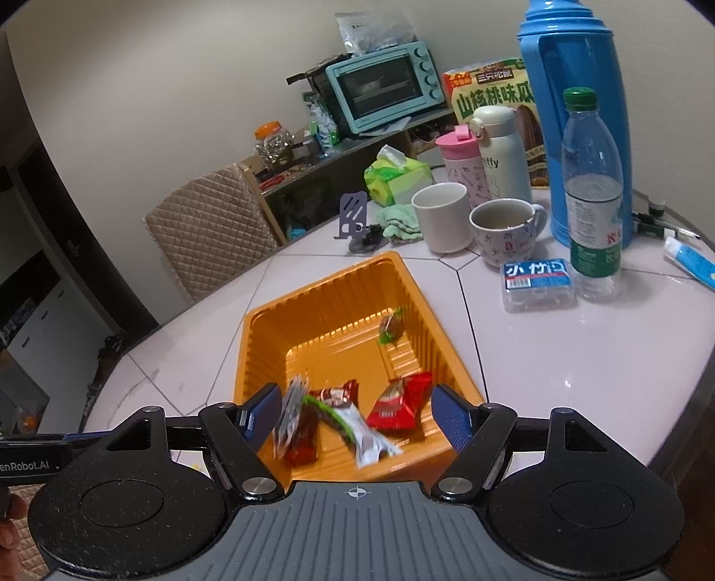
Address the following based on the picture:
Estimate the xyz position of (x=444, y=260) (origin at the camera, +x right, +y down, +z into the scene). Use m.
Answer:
(0.128, -0.070, 0.477)

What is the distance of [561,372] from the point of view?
274 mm

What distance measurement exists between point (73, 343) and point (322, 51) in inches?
110.94

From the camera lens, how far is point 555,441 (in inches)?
2.60

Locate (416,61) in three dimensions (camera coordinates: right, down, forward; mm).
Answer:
(236, -990, 1060)

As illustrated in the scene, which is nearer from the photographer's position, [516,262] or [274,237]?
[516,262]

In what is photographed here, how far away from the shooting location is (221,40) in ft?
3.271

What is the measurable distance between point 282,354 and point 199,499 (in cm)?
39.2

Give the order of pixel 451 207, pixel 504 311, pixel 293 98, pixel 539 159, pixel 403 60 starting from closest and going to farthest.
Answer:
pixel 504 311, pixel 451 207, pixel 539 159, pixel 403 60, pixel 293 98

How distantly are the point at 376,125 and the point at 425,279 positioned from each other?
0.959 m

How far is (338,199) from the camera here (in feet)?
4.937

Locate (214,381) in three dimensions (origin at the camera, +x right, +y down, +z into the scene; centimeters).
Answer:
(-21.5, 11.0, 46.4)

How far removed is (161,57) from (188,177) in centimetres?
59.7

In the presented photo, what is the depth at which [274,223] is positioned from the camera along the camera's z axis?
1103 mm

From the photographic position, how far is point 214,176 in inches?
43.46

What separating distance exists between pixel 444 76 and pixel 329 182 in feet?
3.465

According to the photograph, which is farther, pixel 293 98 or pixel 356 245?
pixel 293 98

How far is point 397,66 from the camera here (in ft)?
3.515

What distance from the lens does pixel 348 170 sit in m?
1.484

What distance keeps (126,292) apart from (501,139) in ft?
10.690

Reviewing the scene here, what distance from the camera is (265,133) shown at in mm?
1159

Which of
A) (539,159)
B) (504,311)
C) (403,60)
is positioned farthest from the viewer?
(403,60)

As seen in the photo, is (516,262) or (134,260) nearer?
(516,262)
